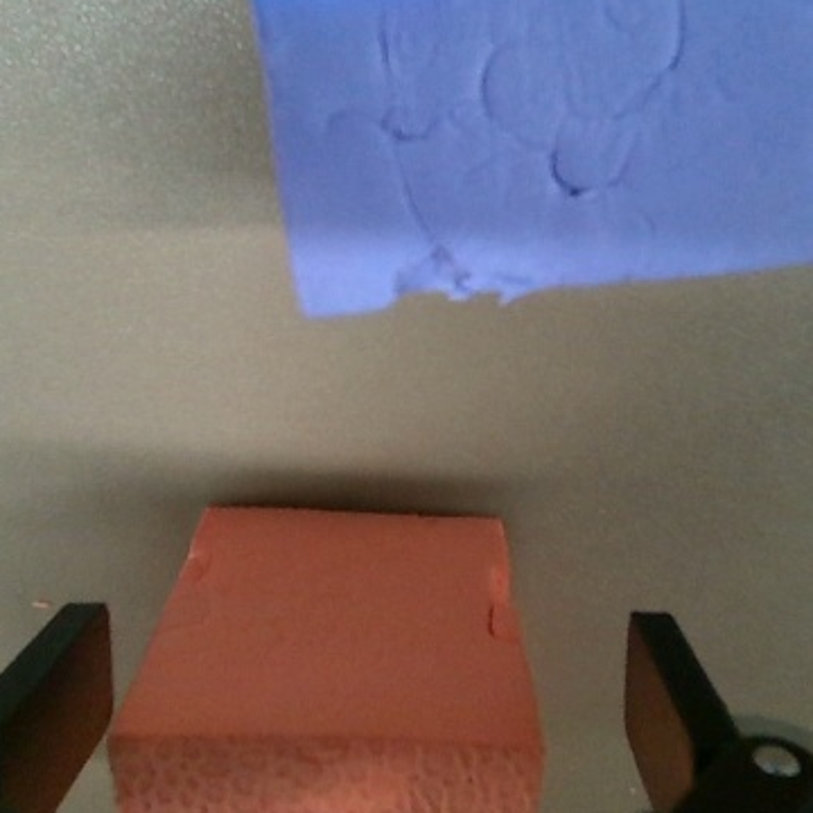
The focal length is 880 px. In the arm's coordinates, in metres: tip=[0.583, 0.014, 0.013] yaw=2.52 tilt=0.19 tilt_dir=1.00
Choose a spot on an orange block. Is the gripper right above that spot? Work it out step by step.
Orange block: pixel (337, 662)
Spot straight below the gripper: (369, 661)
Gap right in the picture ≈ -0.003 m
Gap up in the picture ≈ 0.018 m
Picture right, in the arm's axes = (cos(yaw), sin(yaw)) = (cos(2.52), sin(2.52)) = (-0.813, 0.582)
Picture up, in the arm's axes = (-sin(yaw), cos(yaw)) = (-0.582, -0.813)
Move = gap right · picture right + gap up · picture up = -0.003 · (-0.813, 0.582) + 0.018 · (-0.582, -0.813) = (-0.008, -0.016) m
Goal = tip + move = (0.583, 0.014) + (-0.008, -0.016) = (0.575, -0.002) m
Distance to move = √((-0.008)² + (-0.016)²) = 0.018 m
Lined up (within 0.02 m)? 0.018 < 0.02, so yes
